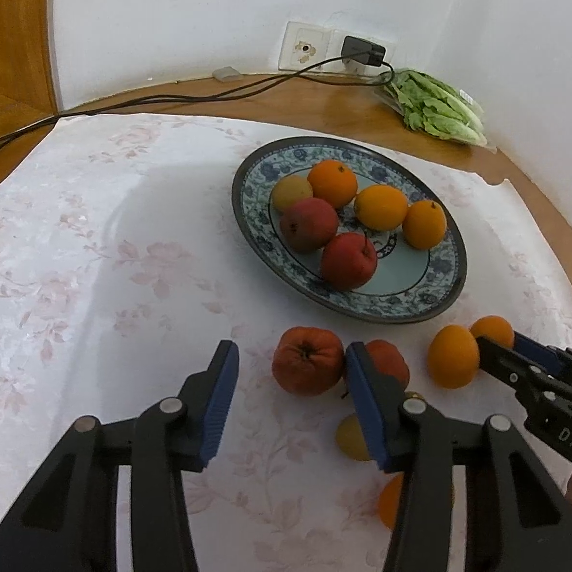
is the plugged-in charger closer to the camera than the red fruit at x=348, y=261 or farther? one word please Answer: Farther
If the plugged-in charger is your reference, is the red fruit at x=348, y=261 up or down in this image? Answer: Down
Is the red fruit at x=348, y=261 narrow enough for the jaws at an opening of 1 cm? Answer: No
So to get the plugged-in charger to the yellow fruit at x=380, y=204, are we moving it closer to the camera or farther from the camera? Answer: Closer
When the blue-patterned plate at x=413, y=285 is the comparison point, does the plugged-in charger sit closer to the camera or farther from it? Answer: Farther
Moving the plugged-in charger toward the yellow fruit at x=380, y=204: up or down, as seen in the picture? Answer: Down
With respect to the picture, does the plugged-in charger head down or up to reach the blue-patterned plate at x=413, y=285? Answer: Down
